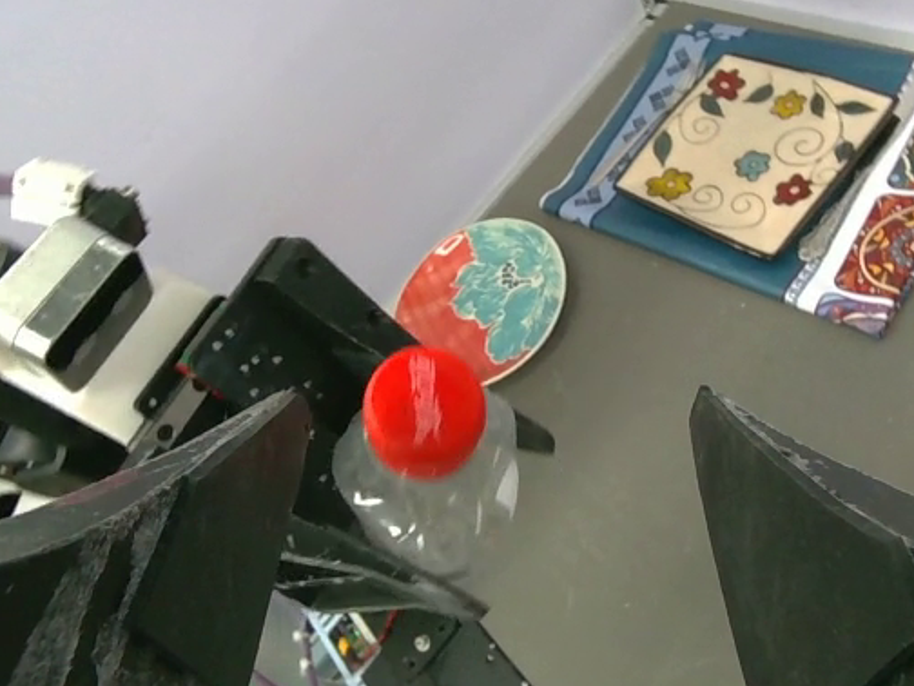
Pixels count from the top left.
the move from the bottle at (427,460) to the red cap at (421,396) in camera left/right, up/down, forward/back?
Answer: Left 1mm, up 16mm and back 1mm.
With the gripper camera view in mind, would the red cap at (421,396) be wider than 60mm?
1) No 2) Yes
Answer: 1)
